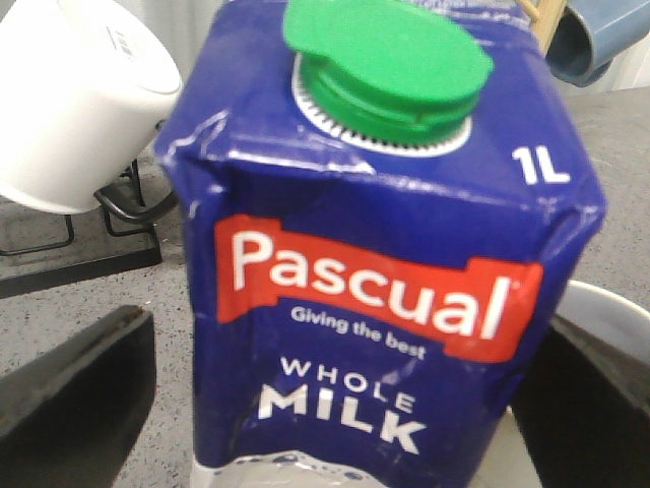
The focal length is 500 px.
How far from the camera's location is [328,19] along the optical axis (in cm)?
6.4

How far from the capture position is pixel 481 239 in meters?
0.06

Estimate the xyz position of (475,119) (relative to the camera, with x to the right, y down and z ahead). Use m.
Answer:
(0.019, -0.013, 0.064)

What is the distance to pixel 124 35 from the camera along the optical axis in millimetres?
258

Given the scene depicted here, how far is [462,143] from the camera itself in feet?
0.20

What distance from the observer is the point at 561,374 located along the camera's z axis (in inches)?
3.22

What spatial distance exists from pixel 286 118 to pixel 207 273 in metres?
0.02

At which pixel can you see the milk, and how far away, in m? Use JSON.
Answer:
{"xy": [376, 276], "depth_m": 0.063}

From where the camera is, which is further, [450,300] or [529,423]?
[529,423]

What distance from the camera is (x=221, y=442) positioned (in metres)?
0.08

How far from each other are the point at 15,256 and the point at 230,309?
314mm

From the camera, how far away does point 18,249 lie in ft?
1.07

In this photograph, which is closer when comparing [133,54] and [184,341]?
[133,54]

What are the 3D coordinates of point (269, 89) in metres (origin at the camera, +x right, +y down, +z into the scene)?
(-0.007, -0.017, 0.064)

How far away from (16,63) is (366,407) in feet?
0.74

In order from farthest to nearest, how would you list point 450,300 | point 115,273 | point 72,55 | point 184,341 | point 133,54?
point 115,273, point 184,341, point 133,54, point 72,55, point 450,300

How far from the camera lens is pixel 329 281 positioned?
0.06m

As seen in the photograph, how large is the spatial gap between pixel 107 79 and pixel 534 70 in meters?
0.20
